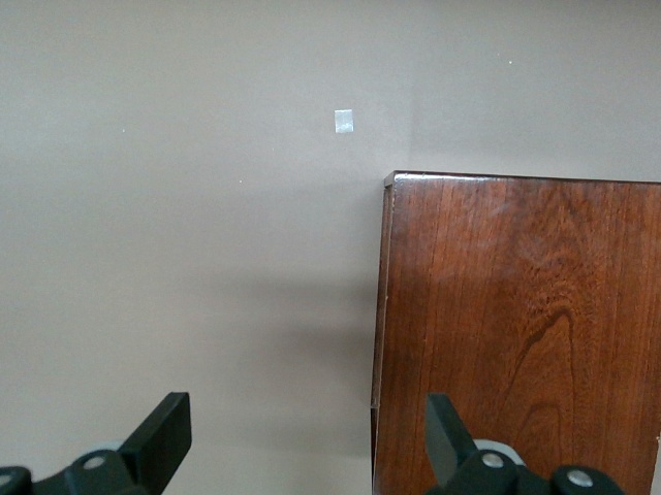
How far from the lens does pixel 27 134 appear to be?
575 mm

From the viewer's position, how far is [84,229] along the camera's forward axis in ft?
1.934

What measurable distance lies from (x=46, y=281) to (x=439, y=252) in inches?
23.26

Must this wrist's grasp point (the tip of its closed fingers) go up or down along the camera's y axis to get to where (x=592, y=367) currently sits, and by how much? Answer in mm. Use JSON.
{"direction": "down", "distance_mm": 42}

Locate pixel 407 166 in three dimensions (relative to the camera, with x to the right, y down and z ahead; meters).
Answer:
(0.100, -0.116, 0.544)

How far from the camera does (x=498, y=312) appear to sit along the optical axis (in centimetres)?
35.5

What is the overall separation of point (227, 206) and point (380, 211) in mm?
216

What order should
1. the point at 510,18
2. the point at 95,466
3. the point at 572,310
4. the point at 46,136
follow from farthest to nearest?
the point at 46,136, the point at 510,18, the point at 572,310, the point at 95,466

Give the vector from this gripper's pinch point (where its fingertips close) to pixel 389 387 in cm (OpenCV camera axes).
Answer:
(6.3, 6.4, 20.8)

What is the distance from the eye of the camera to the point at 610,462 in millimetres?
369

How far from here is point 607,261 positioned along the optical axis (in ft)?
1.123

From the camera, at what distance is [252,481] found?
0.631m

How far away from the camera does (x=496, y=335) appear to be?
1.174 feet

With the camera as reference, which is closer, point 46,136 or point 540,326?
point 540,326

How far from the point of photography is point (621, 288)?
34.5 cm

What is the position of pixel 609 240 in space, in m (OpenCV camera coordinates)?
(0.236, -0.010, 0.340)

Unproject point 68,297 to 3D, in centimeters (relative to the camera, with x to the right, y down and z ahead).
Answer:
(-40.6, 7.0, 60.7)

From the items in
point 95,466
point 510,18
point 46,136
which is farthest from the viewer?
point 46,136

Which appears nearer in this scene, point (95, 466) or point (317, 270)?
point (95, 466)

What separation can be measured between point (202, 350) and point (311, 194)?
0.941 feet

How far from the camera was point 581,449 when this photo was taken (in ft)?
1.209

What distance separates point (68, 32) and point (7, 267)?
1.178 feet

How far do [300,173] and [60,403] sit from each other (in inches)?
20.94

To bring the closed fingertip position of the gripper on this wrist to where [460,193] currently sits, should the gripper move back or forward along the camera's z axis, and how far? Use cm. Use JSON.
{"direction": "forward", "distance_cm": 17.8}

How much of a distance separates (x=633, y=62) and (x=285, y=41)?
0.448 meters

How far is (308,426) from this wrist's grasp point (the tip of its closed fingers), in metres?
0.492

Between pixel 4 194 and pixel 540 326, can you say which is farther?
pixel 4 194
